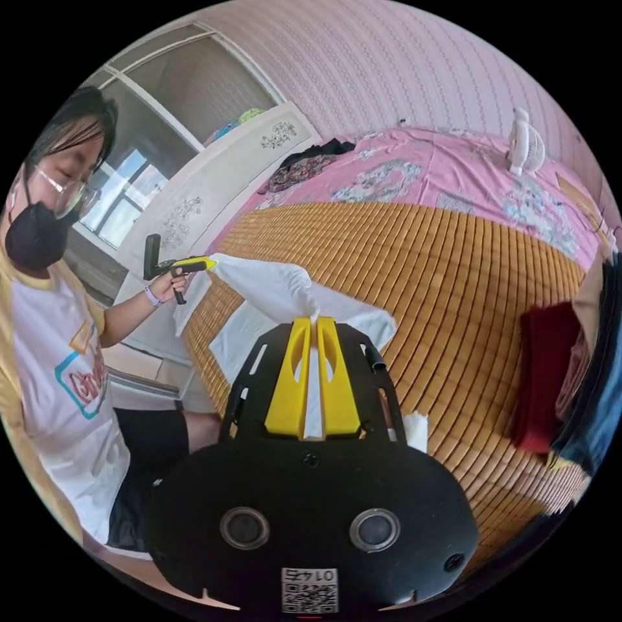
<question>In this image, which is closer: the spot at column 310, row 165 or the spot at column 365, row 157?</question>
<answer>Of the spot at column 310, row 165 and the spot at column 365, row 157, the shallower in depth is the spot at column 365, row 157.</answer>
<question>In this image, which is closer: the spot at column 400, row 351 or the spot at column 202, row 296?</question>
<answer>Of the spot at column 400, row 351 and the spot at column 202, row 296, the shallower in depth is the spot at column 400, row 351.</answer>
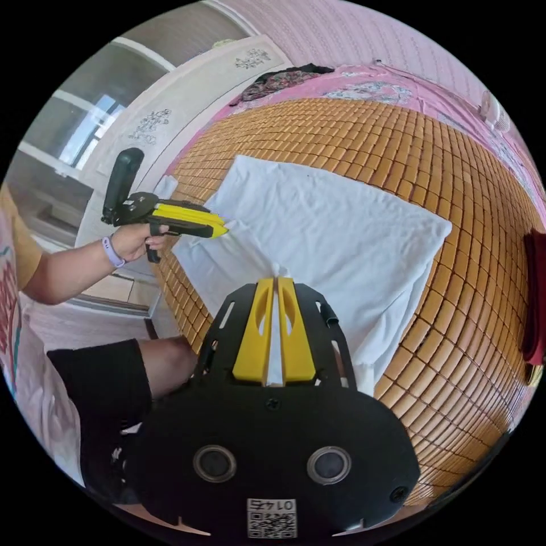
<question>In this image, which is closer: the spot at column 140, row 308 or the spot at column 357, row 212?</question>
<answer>Of the spot at column 140, row 308 and the spot at column 357, row 212, the shallower in depth is the spot at column 357, row 212.</answer>
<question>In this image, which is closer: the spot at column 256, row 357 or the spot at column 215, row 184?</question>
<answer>Of the spot at column 256, row 357 and the spot at column 215, row 184, the shallower in depth is the spot at column 256, row 357.</answer>
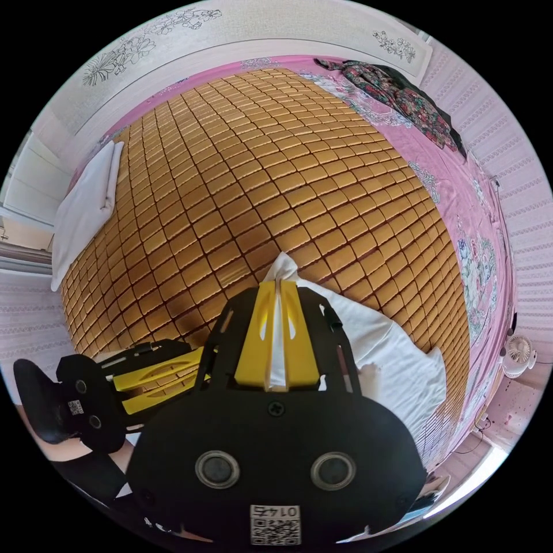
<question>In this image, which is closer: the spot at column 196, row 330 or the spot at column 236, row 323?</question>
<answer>Of the spot at column 196, row 330 and the spot at column 236, row 323, the shallower in depth is the spot at column 236, row 323.</answer>
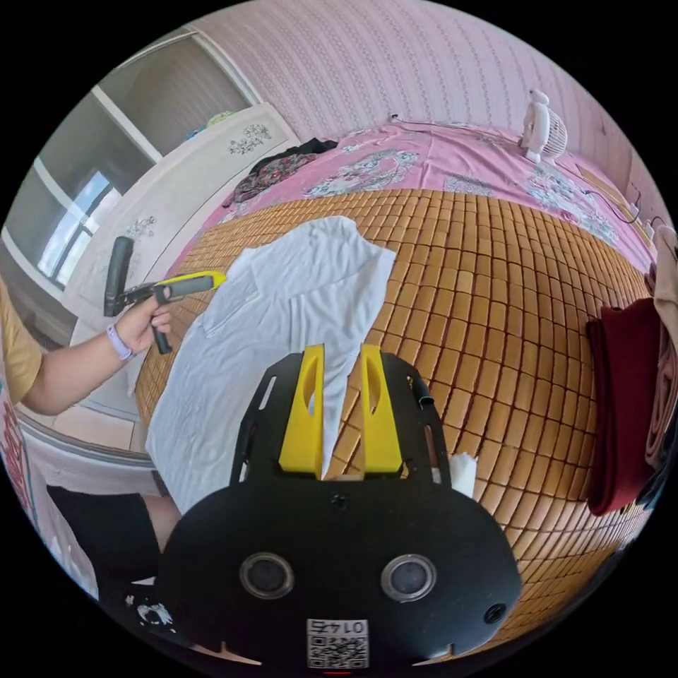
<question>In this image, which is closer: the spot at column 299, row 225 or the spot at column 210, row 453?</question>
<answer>Of the spot at column 299, row 225 and the spot at column 210, row 453, the shallower in depth is the spot at column 210, row 453.</answer>
